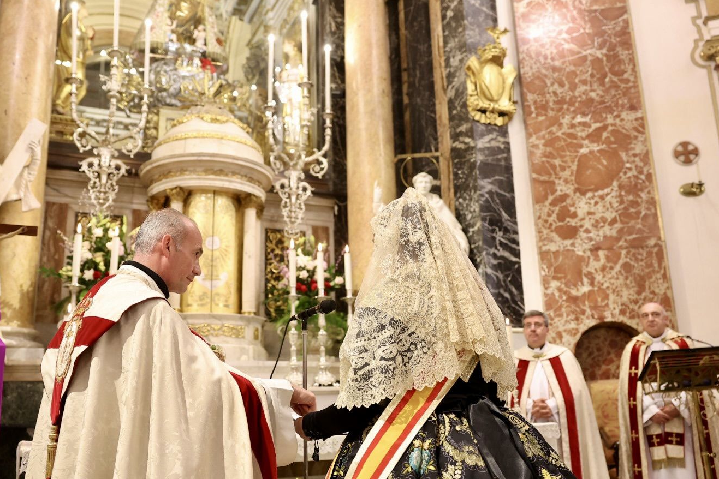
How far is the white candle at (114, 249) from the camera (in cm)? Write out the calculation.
Edge pixels: (114, 226), (114, 273)
True span ≈ 34.9 cm
Apparent span = 273 - 226 = 47 px
Focal length ≈ 720 px
Depth = focal length * true span / apparent span = 720 * 34.9 / 47 = 534.6 cm
